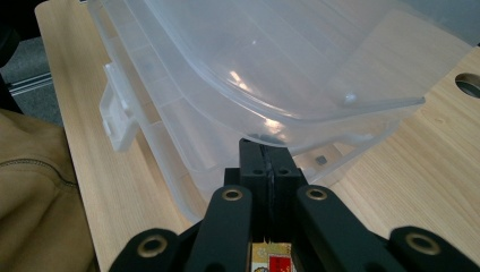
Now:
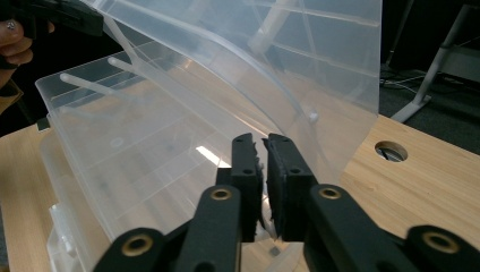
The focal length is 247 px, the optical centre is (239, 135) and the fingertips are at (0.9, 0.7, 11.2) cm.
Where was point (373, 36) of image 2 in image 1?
out of view
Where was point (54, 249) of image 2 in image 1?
[107, 112]
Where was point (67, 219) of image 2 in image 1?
[121, 79]
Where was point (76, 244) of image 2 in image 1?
[132, 106]
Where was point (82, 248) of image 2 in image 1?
[137, 113]
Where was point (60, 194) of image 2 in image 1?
[112, 54]
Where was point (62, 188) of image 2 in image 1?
[114, 51]
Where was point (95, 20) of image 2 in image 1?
out of view
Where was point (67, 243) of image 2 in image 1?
[123, 101]
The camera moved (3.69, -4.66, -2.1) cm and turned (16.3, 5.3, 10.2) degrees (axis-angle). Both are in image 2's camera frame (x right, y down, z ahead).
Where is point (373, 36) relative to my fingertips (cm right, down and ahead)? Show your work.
In image 1: out of view, so can't triangulate
Estimated depth ≈ 15.2 cm
Right of the camera = (x − centre x) × depth / focal length = (373 − 239) × 15.2 / 247 = 8.2 cm
Down from the camera = (y − centre y) × depth / focal length = (36 − 135) × 15.2 / 247 = -6.1 cm
From the fingertips = (right, down, depth) − fingertips = (8.2, -6.1, 15.2) − (0.9, 0.7, 11.2) = (7.3, -6.8, 4.0) cm
Between the fingers? no
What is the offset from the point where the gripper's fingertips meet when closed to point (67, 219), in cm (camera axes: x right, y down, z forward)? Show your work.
In image 1: (121, 79)
Lens distortion: small
With the camera's turn undone = (121, 79) rotated by (-16.3, -5.3, -10.2) degrees = (91, 174)
Parallax in y = 174 − 219 = -45 px
Pixels from centre = 174 − 135 = 39 px
Depth = (focal length × move down − pixels from centre × move ahead) / parallax = (247 × (-4.66) − 39 × (-2.1)) / (-45) = (-1151.02 − (-81.9)) / (-45) = -1069.12 / (-45) = 23.8 cm
Right of the camera ≈ -16.8 cm
Down from the camera ≈ 8.1 cm
From the fingertips = (right, down, depth) − fingertips = (-16.8, 8.1, 23.8) − (0.9, 0.7, 11.2) = (-17.7, 7.4, 12.6) cm
Between the fingers? no
